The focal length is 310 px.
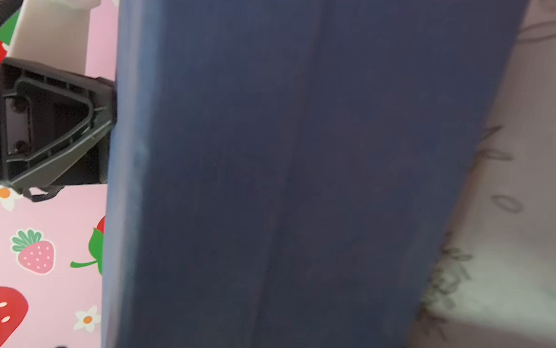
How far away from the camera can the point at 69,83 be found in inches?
4.73

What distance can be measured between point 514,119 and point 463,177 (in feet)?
0.06

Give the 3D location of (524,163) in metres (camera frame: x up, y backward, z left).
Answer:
(0.002, -0.082, -0.055)

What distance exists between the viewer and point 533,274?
0.260 ft

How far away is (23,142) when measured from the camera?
5.17 inches

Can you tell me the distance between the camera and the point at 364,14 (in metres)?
0.06

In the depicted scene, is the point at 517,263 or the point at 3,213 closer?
the point at 517,263

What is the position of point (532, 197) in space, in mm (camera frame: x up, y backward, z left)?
(-5, -80, -56)

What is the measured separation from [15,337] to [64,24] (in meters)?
0.72

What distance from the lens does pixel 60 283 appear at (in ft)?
1.93

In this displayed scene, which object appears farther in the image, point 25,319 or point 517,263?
point 25,319

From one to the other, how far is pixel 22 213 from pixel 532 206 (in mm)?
700

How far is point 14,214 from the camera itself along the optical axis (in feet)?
1.69

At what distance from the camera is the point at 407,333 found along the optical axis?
0.290 ft

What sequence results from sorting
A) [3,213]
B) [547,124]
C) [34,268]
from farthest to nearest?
1. [34,268]
2. [3,213]
3. [547,124]

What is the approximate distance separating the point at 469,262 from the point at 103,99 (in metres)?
0.14

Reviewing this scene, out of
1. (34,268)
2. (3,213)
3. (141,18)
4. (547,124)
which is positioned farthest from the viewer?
(34,268)

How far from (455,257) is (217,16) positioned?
3.27 inches

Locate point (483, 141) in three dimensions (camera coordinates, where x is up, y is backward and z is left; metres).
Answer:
(0.007, -0.089, -0.050)

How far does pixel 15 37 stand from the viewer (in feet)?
0.42

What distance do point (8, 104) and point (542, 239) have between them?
7.23 inches

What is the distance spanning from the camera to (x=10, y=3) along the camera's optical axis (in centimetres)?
13.0

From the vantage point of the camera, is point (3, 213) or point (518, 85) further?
point (3, 213)
